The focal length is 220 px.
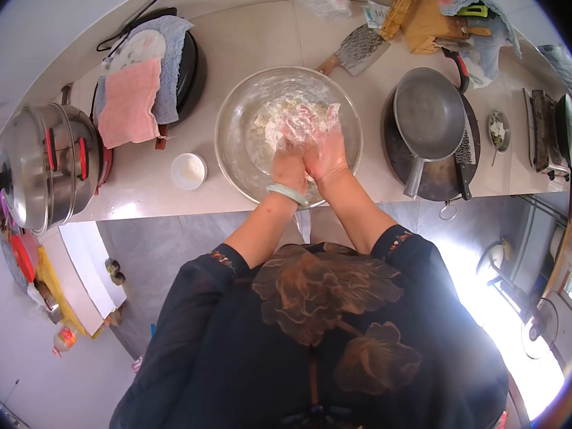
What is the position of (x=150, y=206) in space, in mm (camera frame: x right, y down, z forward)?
(-409, -23, 578)

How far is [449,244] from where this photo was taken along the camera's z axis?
1188mm

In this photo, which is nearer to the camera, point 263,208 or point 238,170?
point 263,208

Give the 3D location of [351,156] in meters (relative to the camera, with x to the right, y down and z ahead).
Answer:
(0.145, -0.124, 0.453)

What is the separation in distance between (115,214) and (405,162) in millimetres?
889

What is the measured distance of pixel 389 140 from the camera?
1.490 ft

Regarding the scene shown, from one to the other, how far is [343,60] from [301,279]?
19.38 inches

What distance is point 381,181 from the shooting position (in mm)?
551

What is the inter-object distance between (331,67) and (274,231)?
0.397 meters

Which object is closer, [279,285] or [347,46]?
[279,285]

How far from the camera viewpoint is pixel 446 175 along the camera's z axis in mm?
458

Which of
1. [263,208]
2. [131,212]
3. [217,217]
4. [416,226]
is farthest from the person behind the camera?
[217,217]

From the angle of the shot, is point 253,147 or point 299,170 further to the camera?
point 253,147

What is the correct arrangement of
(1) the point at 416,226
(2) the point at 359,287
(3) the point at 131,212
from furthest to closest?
1. (1) the point at 416,226
2. (3) the point at 131,212
3. (2) the point at 359,287

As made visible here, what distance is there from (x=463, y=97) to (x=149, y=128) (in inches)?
30.67

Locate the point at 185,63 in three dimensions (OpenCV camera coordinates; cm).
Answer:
(-19.7, -30.5, 33.0)

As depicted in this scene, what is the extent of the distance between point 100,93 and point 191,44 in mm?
259

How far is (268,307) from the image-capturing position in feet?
0.698

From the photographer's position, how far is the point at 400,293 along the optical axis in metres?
0.217

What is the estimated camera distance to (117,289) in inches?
53.47

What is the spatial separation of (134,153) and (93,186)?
15.7 cm

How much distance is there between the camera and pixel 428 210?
3.735ft

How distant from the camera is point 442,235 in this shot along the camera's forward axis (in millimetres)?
1157
